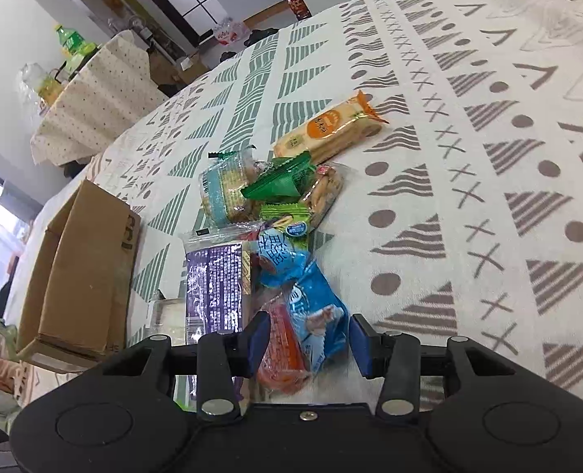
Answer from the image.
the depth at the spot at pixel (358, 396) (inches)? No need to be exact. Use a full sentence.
The camera sees the spot at pixel (358, 396) at a depth of 6 in.
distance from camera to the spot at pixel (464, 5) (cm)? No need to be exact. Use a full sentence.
The estimated depth of the spot at pixel (464, 5) from the camera is 26 cm.
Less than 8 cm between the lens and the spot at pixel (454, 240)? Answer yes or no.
no
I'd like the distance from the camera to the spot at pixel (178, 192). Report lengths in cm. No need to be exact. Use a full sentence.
In this image, the depth of the spot at pixel (178, 192) is roughly 36 cm.
